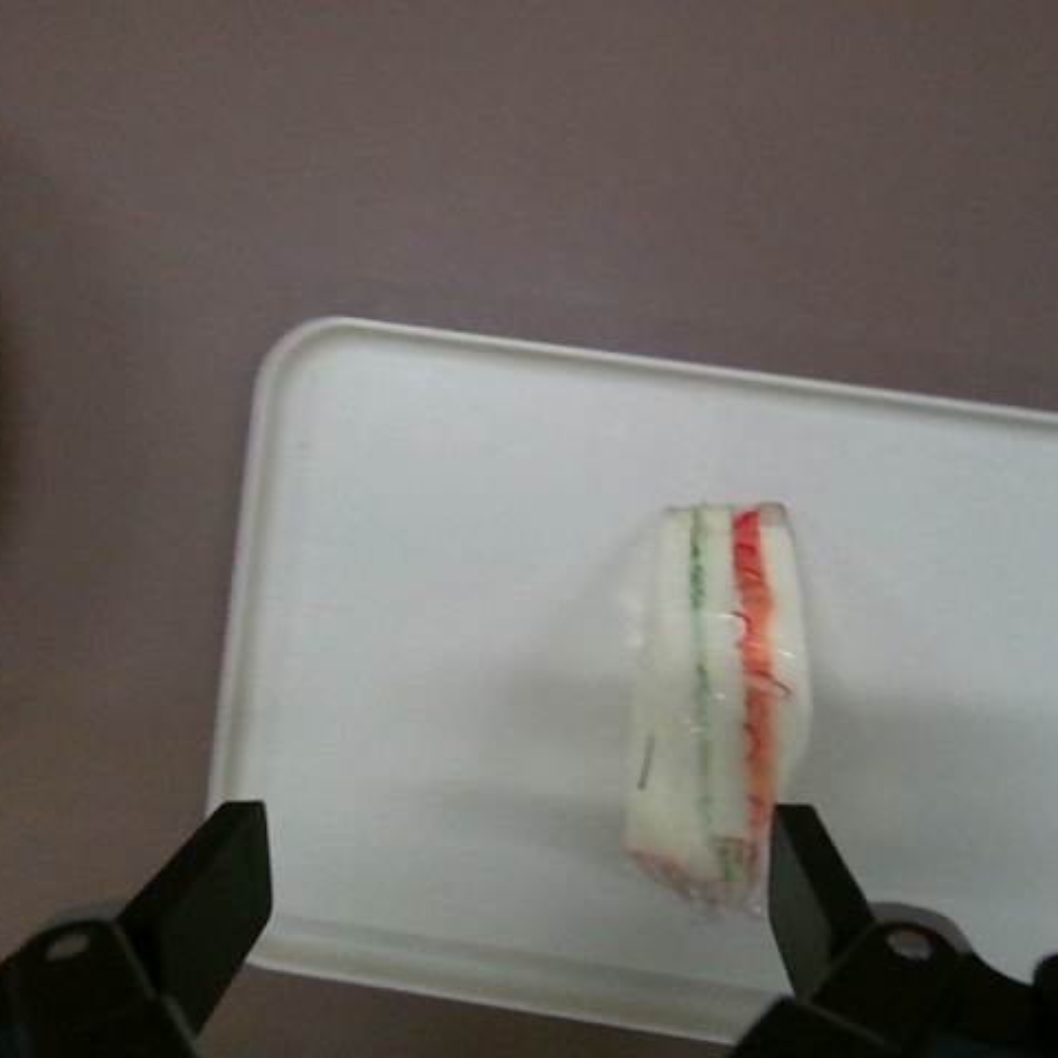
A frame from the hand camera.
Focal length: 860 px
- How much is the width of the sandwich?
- 6.3 cm
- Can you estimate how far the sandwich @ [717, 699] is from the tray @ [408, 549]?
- 13.7 cm
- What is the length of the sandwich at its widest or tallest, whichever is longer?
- 14.7 cm
